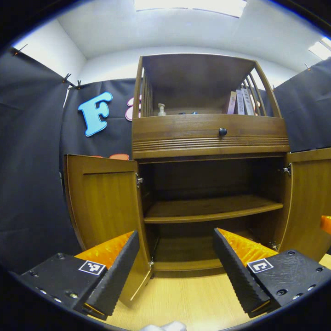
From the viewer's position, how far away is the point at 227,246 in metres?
0.096

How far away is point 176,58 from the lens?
0.544m

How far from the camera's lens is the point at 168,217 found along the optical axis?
49.3 cm

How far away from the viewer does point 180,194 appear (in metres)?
0.837

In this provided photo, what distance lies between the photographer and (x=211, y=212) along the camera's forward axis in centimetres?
50.1

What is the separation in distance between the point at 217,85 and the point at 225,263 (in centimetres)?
100.0

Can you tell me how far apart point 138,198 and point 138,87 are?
481 mm

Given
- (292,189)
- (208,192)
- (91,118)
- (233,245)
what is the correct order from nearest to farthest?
(233,245)
(292,189)
(208,192)
(91,118)

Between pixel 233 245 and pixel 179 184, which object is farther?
pixel 179 184

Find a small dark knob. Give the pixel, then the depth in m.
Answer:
(222, 132), 0.429 m

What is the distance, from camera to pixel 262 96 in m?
1.020

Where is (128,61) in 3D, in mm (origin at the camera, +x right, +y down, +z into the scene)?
(-375, -1111, 1033)

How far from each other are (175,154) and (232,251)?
38.9 cm

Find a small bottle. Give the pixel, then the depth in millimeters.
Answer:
(161, 109), 812 millimeters

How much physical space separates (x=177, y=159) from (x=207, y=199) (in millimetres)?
359

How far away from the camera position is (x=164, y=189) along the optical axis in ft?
2.779

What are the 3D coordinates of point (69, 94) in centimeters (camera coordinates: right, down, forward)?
(-82.8, -68.1, 90.6)

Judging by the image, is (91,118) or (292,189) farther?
(91,118)

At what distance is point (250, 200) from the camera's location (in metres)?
0.584
